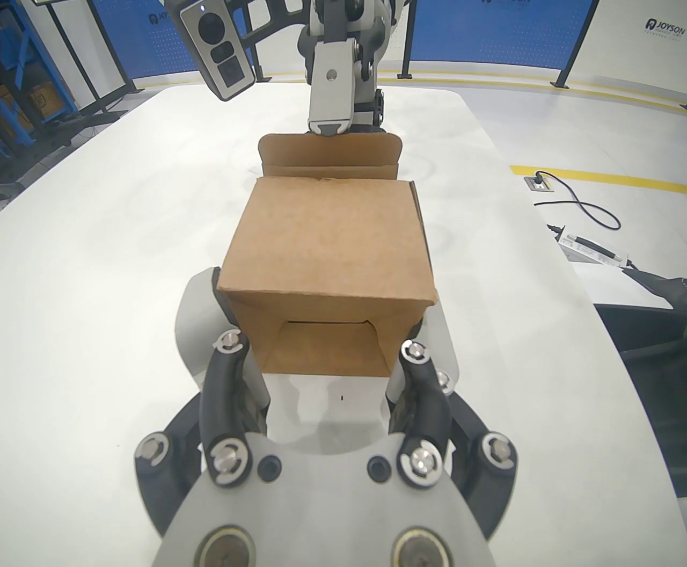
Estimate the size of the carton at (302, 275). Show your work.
True size ≈ 8.0 cm
Edges: (220, 273), (433, 279)
Size in pixels = √((433 − 220)² + (279 − 273)²) = 213 px
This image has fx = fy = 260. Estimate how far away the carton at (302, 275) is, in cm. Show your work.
Distance from the camera = focal length × true size / size in pixels = 260 × 8.0 / 213 = 9.8 cm
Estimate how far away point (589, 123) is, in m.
1.71
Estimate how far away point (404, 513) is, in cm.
5.0
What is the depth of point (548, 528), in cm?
10.5
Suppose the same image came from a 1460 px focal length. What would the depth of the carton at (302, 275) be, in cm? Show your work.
Distance from the camera = focal length × true size / size in pixels = 1460 × 8.0 / 213 = 54.8 cm
